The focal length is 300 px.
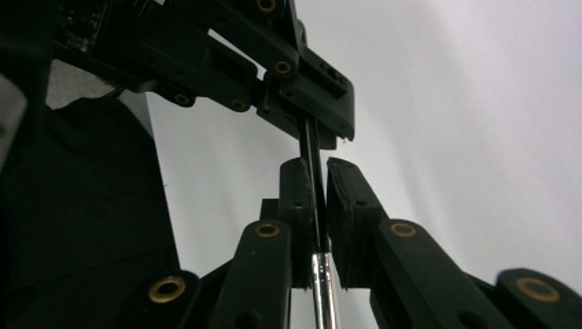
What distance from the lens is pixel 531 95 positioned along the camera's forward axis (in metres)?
0.167

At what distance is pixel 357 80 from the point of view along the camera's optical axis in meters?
0.191

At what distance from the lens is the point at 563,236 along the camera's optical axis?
0.153 m

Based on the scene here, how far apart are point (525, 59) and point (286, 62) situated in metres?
0.159

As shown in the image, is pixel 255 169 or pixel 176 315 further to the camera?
pixel 255 169

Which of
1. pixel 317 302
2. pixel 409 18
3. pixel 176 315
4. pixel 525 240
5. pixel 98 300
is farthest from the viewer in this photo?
pixel 98 300

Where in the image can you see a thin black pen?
(310, 145)

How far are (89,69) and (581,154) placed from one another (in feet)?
0.757

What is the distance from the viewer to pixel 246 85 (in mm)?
115

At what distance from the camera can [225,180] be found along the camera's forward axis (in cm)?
20.0

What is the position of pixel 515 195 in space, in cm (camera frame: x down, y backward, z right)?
(1.7, -16.1, 12.2)

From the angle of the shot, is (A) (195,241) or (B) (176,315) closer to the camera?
(B) (176,315)

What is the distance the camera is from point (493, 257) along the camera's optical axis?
0.159 m

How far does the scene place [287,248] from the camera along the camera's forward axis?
0.063 m

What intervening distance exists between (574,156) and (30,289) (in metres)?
0.357

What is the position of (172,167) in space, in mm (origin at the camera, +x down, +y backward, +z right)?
(3, -211, -84)

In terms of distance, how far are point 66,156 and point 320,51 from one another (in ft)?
0.723

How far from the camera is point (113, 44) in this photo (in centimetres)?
9.2
